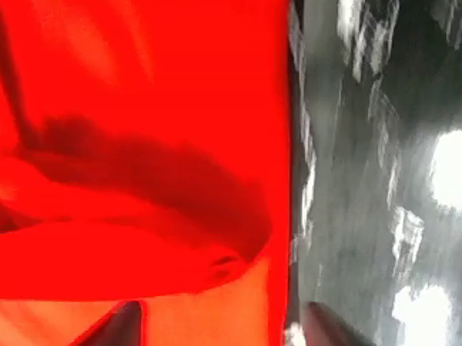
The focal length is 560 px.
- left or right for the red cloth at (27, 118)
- Left, judging by the image.
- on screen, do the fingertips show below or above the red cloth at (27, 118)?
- The fingertips appear below the red cloth at (27, 118) in the picture.
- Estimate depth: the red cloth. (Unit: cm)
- Approximately 18.8 cm.
